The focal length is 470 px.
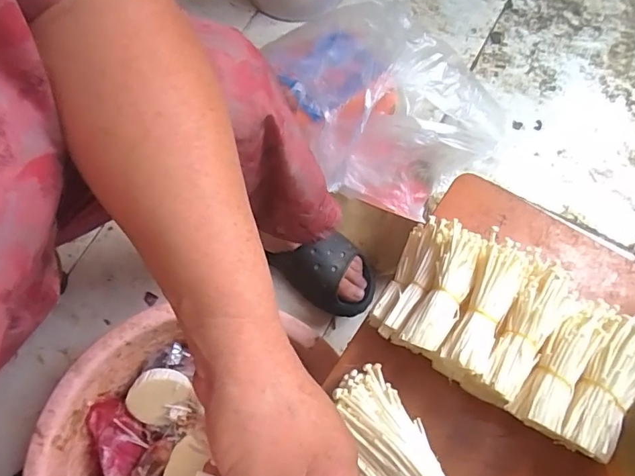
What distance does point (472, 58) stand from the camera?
88.1cm

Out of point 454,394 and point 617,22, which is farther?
point 617,22

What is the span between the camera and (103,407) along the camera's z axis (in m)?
0.597

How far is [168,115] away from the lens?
0.222m

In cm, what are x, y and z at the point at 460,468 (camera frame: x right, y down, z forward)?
(12.9, 20.8, 42.1)

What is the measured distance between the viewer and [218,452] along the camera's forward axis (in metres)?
0.210

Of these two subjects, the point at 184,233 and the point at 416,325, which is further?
the point at 416,325

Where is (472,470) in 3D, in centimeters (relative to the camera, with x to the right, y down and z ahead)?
(14.0, 20.9, 42.0)

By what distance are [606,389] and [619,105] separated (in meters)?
0.696

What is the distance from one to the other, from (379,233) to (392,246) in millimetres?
34

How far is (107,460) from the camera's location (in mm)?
563

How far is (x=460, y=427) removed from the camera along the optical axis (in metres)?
0.429

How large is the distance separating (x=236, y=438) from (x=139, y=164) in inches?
5.40

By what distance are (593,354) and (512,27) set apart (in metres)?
0.734

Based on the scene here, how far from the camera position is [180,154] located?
8.88 inches

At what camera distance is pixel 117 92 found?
0.218 m

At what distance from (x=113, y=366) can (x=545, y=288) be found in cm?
49.6

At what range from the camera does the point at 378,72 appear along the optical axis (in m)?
0.688

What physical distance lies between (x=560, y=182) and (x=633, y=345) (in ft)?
1.673

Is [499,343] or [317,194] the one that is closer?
[499,343]

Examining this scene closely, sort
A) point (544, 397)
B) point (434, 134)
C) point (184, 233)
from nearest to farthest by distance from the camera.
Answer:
point (184, 233)
point (544, 397)
point (434, 134)

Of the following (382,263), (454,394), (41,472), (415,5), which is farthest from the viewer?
(415,5)

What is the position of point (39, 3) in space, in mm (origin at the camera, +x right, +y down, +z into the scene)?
(-130, -109, 215)
